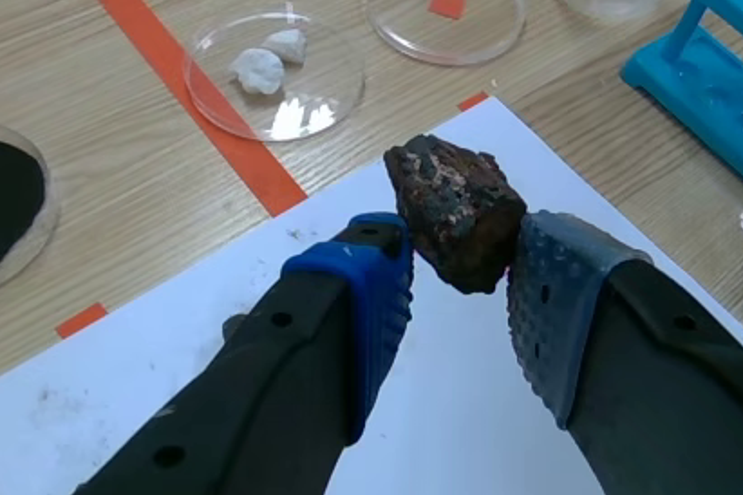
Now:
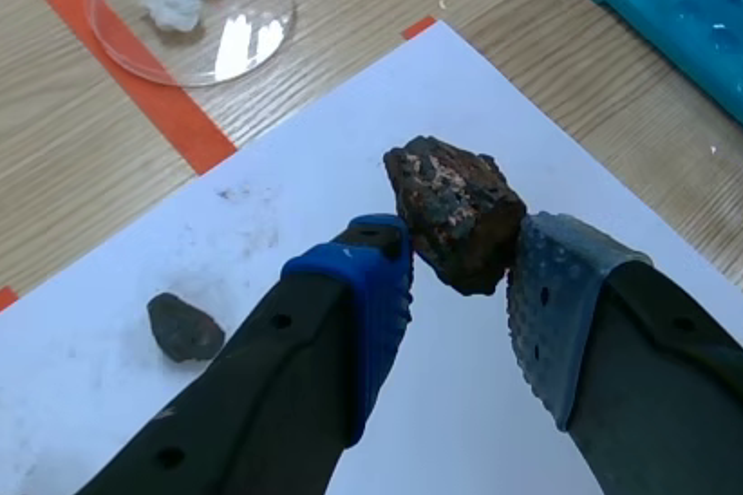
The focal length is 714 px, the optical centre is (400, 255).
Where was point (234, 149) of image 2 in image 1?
[305, 196]
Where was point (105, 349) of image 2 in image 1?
[181, 363]
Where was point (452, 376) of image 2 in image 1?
[495, 408]
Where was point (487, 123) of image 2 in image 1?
[532, 186]
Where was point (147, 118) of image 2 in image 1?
[230, 166]
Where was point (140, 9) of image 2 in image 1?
[229, 74]
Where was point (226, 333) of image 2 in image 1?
hidden
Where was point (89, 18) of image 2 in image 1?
[185, 80]
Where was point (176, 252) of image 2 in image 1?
[249, 282]
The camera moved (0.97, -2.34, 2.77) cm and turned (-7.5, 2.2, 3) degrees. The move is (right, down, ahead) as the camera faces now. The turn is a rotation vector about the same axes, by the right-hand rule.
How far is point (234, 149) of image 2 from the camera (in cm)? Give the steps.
In image 1: (305, 196)
Lens distortion: small
Without the rotation = (305, 196) rotated by (7.5, -2.2, -3) degrees = (269, 106)
Parallax in y = 106 - 149 = -43 px
Pixels from centre = 106 - 255 = -149 px
Depth = (focal length * move down - pixels from centre * move ahead) / parallax = (714 * (-2.34) - (-149) * 2.77) / (-43) = (-1670.76 - (-412.73)) / (-43) = -1258.03 / (-43) = 29.3 cm
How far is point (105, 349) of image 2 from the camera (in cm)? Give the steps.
In image 1: (181, 363)
Lens distortion: small
Without the rotation = (181, 363) rotated by (7.5, -2.2, -3) degrees = (157, 281)
Parallax in y = 281 - 349 = -68 px
Pixels from centre = 281 - 255 = 26 px
Depth = (focal length * move down - pixels from centre * move ahead) / parallax = (714 * (-2.34) - 26 * 2.77) / (-68) = (-1670.76 - 72.02) / (-68) = -1742.78 / (-68) = 25.6 cm
